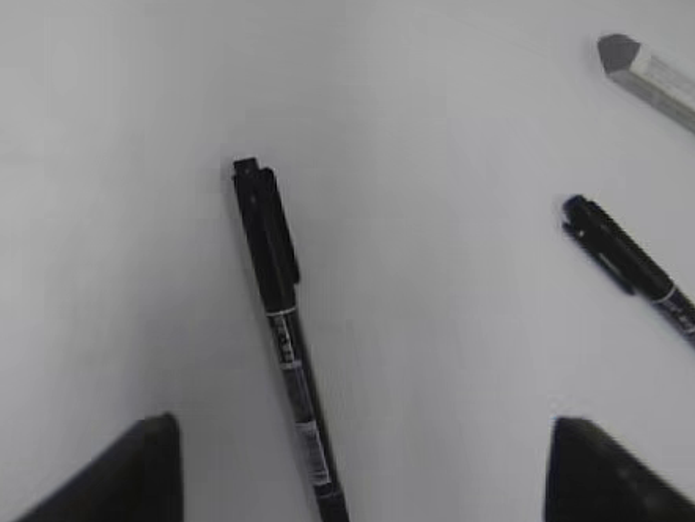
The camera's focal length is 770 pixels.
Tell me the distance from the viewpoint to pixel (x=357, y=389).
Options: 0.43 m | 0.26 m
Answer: 0.26 m
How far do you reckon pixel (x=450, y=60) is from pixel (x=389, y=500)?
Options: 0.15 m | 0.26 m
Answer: 0.15 m
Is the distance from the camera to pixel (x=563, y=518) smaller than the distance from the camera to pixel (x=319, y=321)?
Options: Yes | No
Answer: Yes
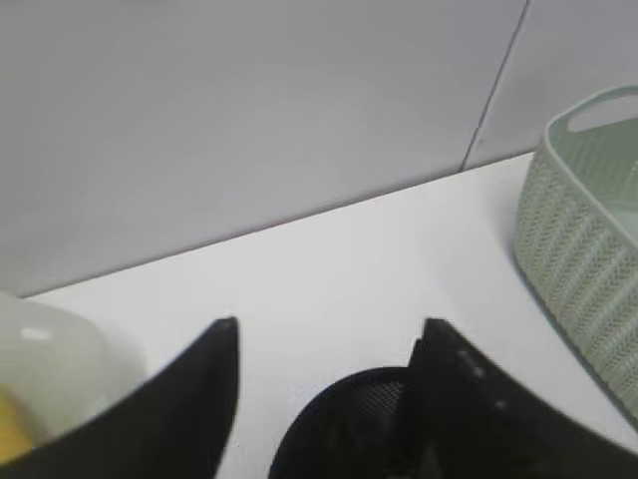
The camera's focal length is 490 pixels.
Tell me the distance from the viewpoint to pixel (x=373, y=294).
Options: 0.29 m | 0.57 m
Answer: 0.29 m
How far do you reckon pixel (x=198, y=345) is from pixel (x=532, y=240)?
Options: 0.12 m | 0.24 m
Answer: 0.24 m
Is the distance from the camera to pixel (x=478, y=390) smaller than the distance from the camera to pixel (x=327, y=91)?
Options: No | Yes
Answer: Yes
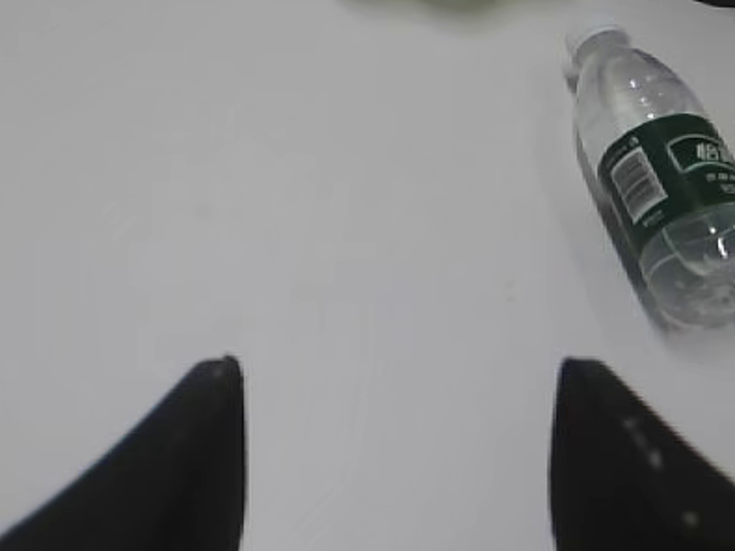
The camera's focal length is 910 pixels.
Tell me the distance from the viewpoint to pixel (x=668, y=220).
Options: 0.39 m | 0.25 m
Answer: 0.39 m
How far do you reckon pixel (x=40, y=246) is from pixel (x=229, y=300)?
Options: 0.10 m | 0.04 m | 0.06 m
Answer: 0.10 m
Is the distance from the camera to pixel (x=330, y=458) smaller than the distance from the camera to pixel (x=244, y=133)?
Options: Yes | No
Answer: Yes
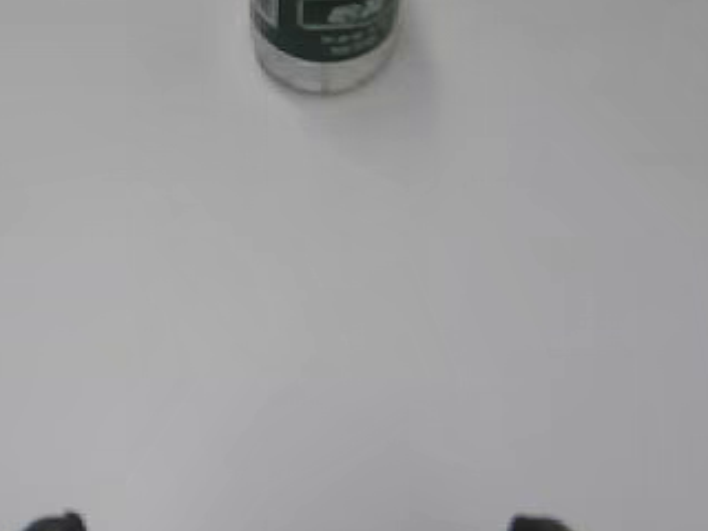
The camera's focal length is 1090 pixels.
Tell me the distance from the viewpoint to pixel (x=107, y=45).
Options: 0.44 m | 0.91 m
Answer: 0.44 m
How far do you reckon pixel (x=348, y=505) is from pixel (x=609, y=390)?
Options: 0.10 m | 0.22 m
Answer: 0.10 m
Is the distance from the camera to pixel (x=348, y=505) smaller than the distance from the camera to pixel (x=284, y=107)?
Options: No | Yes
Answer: Yes
